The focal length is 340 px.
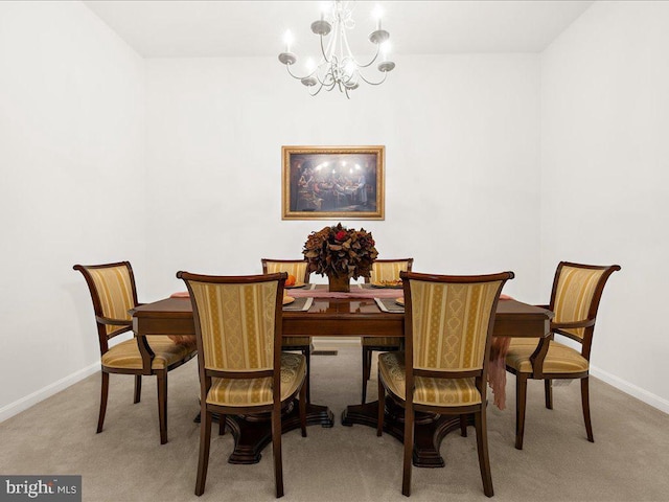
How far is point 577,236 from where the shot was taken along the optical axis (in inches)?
131

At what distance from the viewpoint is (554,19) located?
3.32 metres

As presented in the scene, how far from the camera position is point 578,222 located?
10.9 feet

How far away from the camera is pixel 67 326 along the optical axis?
112 inches

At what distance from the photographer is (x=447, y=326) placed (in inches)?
57.3

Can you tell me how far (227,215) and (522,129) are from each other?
3.52 m

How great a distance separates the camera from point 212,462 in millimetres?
1790

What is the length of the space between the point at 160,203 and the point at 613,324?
15.3ft

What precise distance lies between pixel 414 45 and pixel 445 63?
1.48 ft

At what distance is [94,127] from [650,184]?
15.4 feet

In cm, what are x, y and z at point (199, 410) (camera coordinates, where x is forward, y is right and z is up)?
(238, -93, -110)

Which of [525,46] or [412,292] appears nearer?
[412,292]

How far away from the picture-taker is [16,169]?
243 centimetres

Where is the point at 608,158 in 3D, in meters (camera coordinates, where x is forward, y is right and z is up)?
(2.97, 2.37, 0.80)

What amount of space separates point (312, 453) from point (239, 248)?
262cm

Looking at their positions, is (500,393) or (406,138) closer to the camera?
(500,393)

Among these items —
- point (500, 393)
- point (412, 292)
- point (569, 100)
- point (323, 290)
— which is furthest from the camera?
point (569, 100)

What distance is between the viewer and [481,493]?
1582mm

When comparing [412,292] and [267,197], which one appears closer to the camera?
[412,292]

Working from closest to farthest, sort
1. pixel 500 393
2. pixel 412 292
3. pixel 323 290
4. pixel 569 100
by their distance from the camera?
pixel 412 292, pixel 500 393, pixel 323 290, pixel 569 100

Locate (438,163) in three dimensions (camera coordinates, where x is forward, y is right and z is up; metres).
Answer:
(3.94, 1.19, 1.00)

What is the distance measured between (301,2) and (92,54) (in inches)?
78.9

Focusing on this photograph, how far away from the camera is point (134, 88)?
381cm
